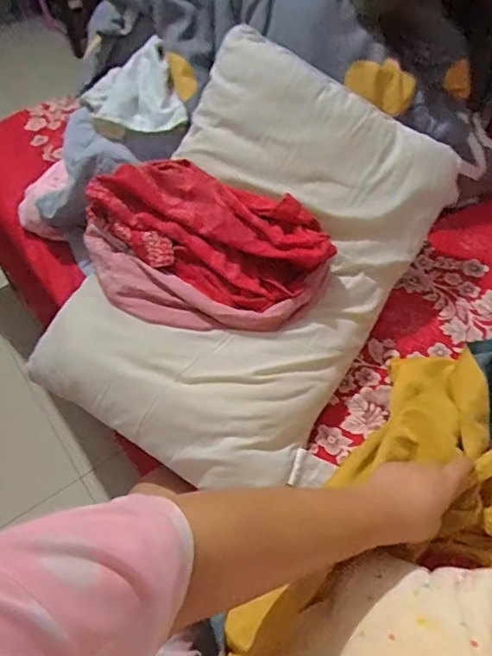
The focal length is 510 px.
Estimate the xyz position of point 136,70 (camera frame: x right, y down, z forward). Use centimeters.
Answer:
(-19.5, -45.9, 91.0)

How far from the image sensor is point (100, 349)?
0.705 m

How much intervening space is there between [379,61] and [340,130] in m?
0.160

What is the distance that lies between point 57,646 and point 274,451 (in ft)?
1.377

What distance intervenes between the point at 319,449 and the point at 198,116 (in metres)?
0.529

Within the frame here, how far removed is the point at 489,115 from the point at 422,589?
2.924 feet

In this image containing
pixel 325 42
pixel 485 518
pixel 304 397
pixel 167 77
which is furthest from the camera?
pixel 167 77

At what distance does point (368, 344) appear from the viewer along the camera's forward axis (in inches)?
31.03

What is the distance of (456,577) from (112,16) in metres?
1.021

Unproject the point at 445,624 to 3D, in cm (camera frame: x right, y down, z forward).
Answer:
(16.5, 24.5, 42.1)

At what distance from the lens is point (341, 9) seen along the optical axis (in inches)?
31.09

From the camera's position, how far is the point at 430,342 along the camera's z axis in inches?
31.31

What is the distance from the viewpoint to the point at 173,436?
638 mm

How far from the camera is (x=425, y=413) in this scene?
62.8 cm

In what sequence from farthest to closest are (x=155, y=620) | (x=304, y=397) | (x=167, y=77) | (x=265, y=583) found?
1. (x=167, y=77)
2. (x=304, y=397)
3. (x=265, y=583)
4. (x=155, y=620)

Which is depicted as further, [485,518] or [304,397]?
[304,397]

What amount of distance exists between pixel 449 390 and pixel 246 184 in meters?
0.391

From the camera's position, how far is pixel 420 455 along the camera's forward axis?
615 mm

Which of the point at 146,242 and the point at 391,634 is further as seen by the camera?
the point at 146,242

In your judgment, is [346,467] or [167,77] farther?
[167,77]

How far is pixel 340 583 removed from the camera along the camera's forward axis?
0.477 meters

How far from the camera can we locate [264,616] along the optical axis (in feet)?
1.628

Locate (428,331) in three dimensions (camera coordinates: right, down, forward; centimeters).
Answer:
(28.9, 0.5, 80.7)
